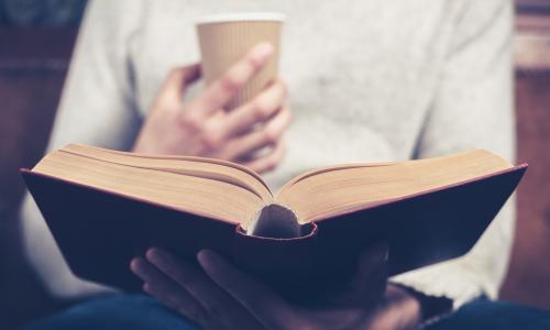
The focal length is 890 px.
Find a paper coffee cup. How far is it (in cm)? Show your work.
Pixel: (235, 44)
Endpoints: (227, 109), (259, 12)
Apparent span = √((259 - 227)² + (109 - 12)²) = 102 px
Real span ≈ 8.6 cm
Depth = focal length × real span / apparent span = 890 × 8.6 / 102 = 75.0 cm
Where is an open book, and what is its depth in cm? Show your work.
Pixel: (264, 219)
Endpoints: (44, 210), (497, 210)
Apparent span = 497 - 44 = 453 px
Real span ≈ 30.2 cm
Depth = focal length × real span / apparent span = 890 × 30.2 / 453 = 59.3 cm
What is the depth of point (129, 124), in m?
0.976
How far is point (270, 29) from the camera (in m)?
0.755
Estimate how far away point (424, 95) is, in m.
0.955
